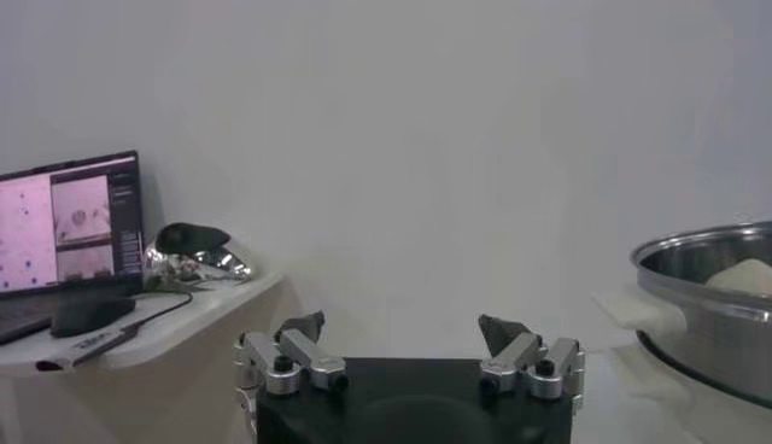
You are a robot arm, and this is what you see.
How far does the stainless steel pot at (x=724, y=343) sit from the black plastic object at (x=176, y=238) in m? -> 0.718
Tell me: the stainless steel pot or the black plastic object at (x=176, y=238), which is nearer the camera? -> stainless steel pot
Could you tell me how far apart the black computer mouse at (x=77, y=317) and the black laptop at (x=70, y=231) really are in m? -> 0.377
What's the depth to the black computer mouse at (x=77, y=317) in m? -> 0.490
